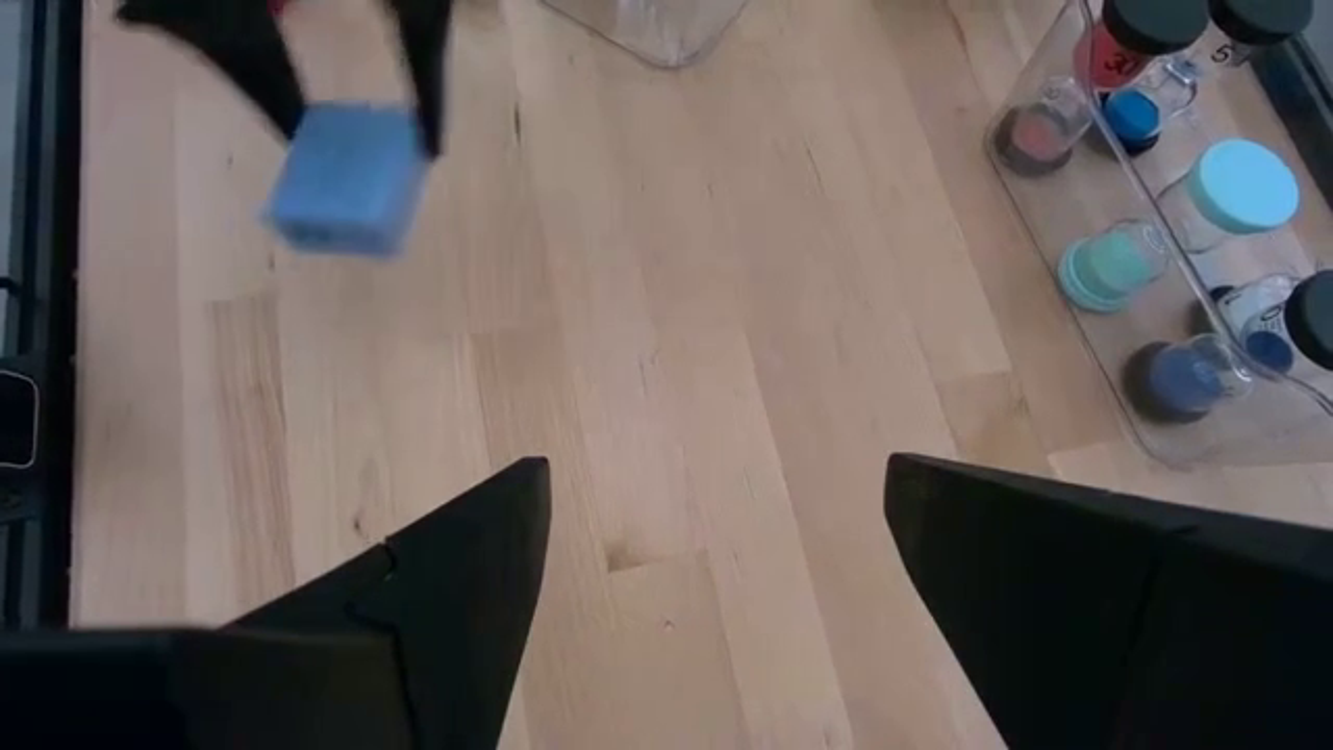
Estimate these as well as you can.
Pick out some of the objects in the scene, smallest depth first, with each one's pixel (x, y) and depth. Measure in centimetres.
- small glass jar: [1238, 188]; 29.0 cm
- small glass jar: [1167, 384]; 35.1 cm
- small glass jar: [1100, 273]; 36.2 cm
- small glass jar: [1036, 138]; 38.9 cm
- clear plastic bin: [1094, 188]; 40.8 cm

